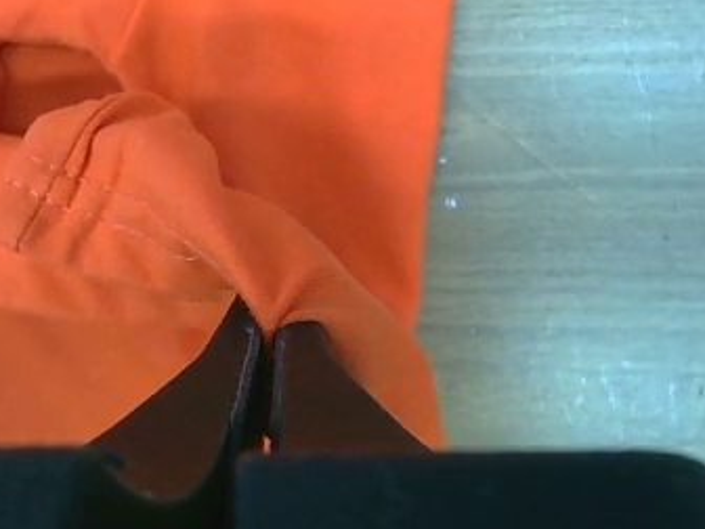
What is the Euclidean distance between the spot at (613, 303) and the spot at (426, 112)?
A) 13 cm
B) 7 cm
B

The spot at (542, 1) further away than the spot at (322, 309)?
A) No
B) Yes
B

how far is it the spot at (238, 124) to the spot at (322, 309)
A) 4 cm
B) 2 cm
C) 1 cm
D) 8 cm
D

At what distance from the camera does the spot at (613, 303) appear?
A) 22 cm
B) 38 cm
A

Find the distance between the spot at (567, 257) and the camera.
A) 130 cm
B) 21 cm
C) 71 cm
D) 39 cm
B

